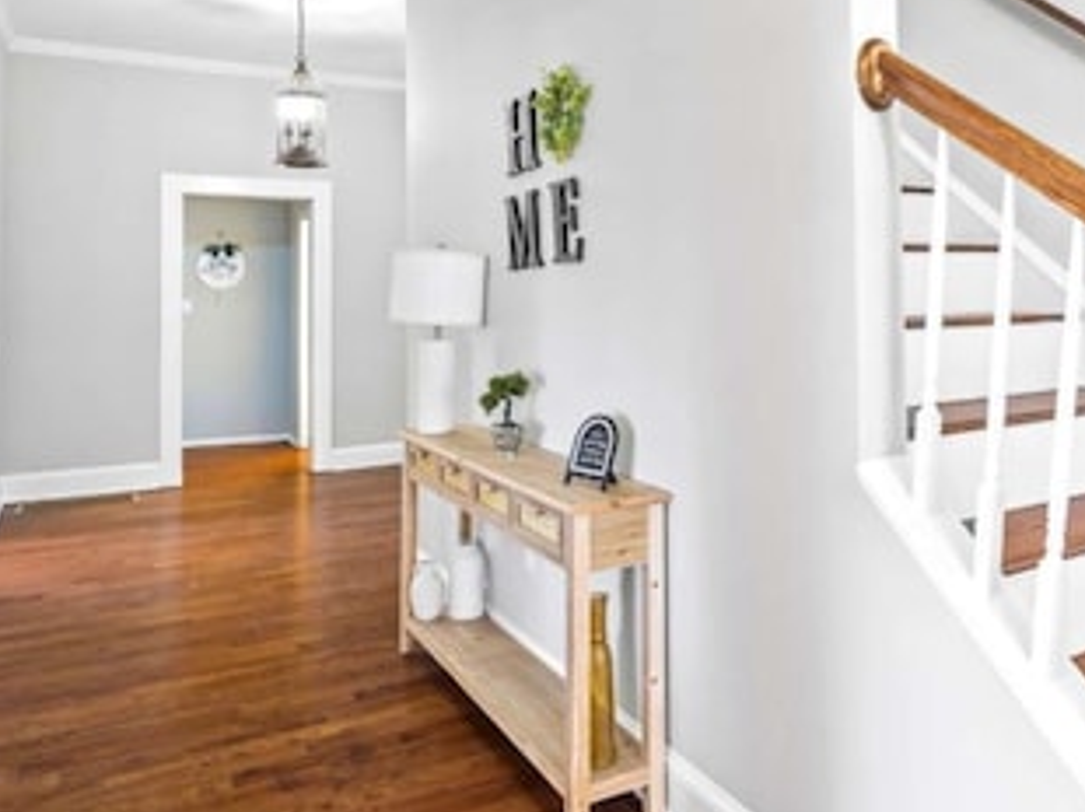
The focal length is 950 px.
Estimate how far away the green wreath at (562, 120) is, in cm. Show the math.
Edge pixels: (562, 64), (562, 164)
Actual span: about 28.9 cm
Span in pixels = 164 - 64 = 100 px
Distance = focal length * actual span / span in pixels = 950 * 28.9 / 100 = 274.6 cm
